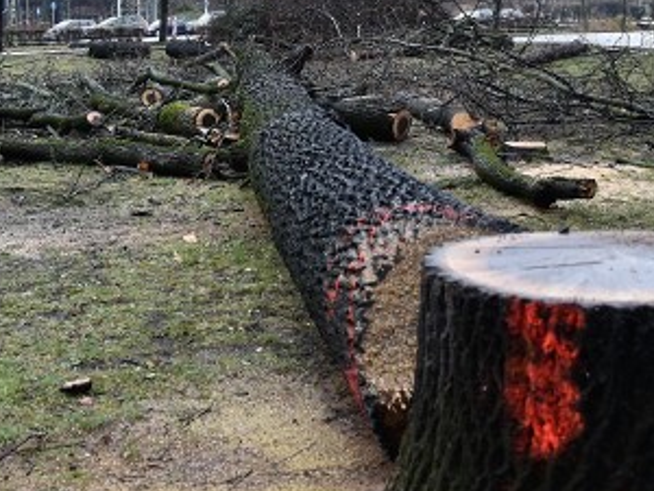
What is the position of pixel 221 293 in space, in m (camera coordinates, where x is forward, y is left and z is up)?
(5.39, 0.48, -0.22)

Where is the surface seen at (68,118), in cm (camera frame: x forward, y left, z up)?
(1052, 233, 114)

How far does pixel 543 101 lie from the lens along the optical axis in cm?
953

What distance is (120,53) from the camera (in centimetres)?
2771

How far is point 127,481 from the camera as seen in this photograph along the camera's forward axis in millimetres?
3311

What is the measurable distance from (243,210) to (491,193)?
1.68m

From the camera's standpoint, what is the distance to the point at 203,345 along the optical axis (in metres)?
4.58

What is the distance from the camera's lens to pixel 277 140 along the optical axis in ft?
22.9

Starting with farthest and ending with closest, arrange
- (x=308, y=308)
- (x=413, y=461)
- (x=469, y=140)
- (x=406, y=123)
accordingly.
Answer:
1. (x=406, y=123)
2. (x=469, y=140)
3. (x=308, y=308)
4. (x=413, y=461)

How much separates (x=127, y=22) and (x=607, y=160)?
46287 mm

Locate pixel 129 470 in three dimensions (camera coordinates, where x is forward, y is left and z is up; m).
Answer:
(3.39, 0.56, -0.64)

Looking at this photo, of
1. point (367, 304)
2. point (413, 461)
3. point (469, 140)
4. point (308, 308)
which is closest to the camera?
point (413, 461)

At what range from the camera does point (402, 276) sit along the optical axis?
385 cm

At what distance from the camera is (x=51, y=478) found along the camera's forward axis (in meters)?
3.31

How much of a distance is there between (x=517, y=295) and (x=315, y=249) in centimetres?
251

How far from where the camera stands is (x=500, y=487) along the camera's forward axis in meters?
2.19

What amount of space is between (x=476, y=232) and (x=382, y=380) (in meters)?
0.92

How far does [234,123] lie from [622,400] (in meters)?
7.95

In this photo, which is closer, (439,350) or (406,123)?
(439,350)

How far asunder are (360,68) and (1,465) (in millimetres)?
10597

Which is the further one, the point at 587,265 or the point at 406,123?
the point at 406,123

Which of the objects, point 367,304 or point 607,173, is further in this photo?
point 607,173

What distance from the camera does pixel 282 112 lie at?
8.16 m
